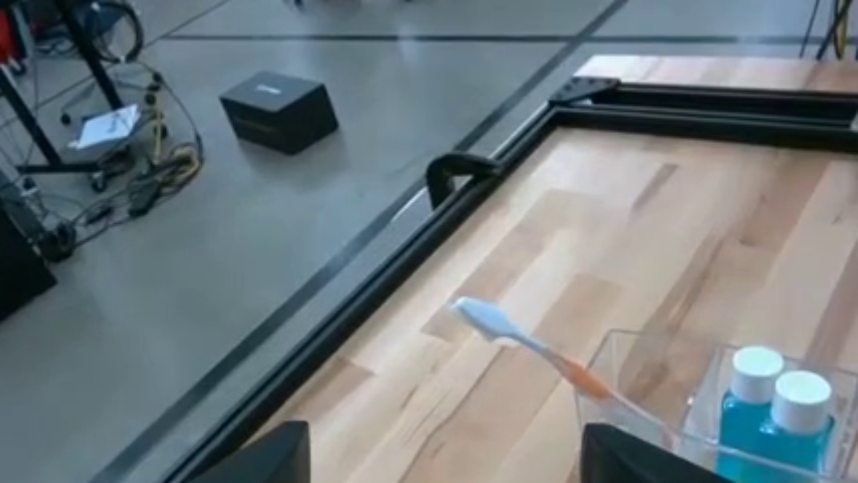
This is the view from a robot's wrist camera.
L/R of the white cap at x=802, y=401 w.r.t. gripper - Right.
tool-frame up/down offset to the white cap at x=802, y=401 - Down by 3 inches.
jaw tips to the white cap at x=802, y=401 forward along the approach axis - 7 inches.
